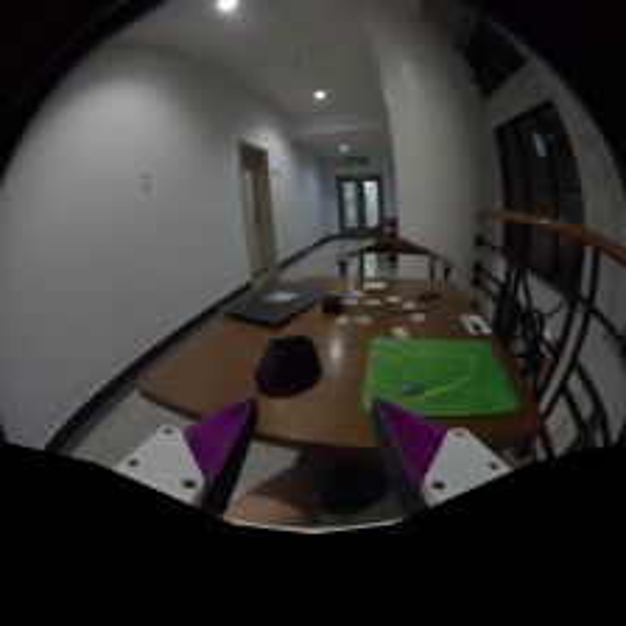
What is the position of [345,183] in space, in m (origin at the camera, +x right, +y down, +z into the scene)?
(0.896, -3.660, 6.221)

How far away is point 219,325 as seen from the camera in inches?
23.81

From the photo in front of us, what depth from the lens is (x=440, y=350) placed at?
0.420 meters

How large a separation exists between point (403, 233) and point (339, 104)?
3.406 m

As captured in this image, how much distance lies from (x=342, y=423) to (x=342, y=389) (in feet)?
0.226

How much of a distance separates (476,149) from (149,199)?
2465 millimetres

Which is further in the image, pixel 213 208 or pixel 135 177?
pixel 213 208

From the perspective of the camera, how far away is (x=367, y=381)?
14.51 inches

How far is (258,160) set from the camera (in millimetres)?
3250

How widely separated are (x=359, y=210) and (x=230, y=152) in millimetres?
4805

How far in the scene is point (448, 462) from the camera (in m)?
0.071

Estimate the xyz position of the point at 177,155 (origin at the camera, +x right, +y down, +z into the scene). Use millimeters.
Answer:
(-1231, -1422, 1596)

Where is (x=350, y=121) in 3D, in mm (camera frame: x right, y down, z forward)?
(696, -3565, 3487)

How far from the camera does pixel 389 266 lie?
4.023 metres

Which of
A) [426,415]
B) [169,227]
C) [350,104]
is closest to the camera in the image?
[426,415]

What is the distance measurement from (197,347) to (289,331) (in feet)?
0.708

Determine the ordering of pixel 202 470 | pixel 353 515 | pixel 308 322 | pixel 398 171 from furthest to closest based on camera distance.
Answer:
pixel 398 171
pixel 353 515
pixel 308 322
pixel 202 470

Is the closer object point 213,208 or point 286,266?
point 213,208

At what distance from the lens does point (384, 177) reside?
5865mm

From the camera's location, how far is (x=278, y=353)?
0.363m

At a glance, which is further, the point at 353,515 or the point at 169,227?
the point at 169,227

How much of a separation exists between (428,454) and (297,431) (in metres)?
0.236

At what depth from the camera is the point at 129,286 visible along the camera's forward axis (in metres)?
1.445
